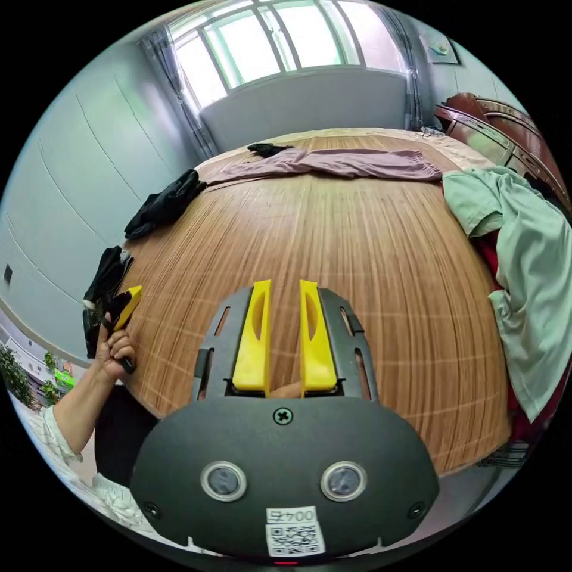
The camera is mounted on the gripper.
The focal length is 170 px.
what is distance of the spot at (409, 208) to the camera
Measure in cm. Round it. 31 centimetres
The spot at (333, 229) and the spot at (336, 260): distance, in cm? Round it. 8 centimetres
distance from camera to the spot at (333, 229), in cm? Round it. 32 centimetres
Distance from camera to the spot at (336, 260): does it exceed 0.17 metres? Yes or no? Yes
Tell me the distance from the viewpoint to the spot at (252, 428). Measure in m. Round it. 0.04 metres
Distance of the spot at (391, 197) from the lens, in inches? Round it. 13 inches
